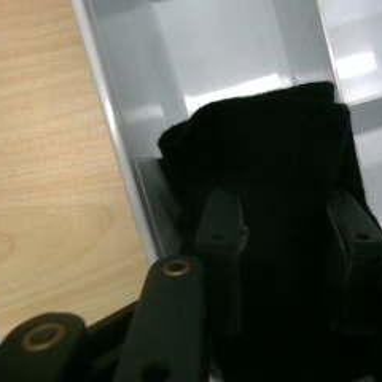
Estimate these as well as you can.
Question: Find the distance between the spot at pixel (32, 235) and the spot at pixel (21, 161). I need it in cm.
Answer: 3.4 centimetres

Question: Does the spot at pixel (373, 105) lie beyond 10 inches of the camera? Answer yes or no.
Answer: no

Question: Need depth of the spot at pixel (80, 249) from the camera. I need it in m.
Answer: 0.172 metres

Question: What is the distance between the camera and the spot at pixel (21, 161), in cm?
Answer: 17.1 centimetres

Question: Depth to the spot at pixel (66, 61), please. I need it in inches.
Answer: 6.5 inches

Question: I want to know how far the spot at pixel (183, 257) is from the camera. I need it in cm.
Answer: 7.5 centimetres

